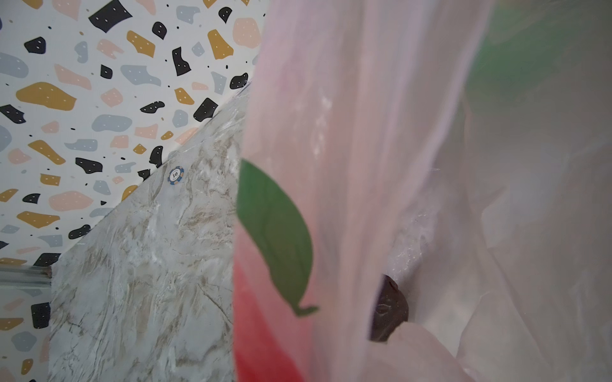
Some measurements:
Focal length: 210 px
Point x=113, y=232 sits 17.9 inches from the camera.
Going straight from point x=113, y=232 to point x=79, y=310 covers 5.6 inches.
The camera's distance to point x=50, y=220 is greater than its distance to point x=204, y=255 by 4.0 inches.
